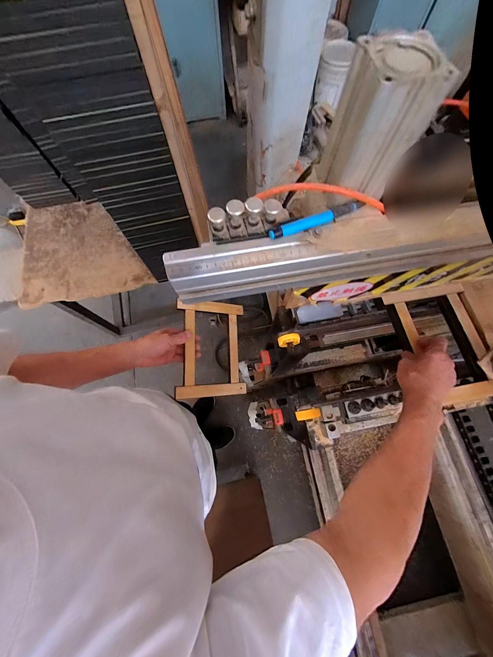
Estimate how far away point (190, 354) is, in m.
0.59
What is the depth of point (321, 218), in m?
0.28
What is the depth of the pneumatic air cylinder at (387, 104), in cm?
24.1
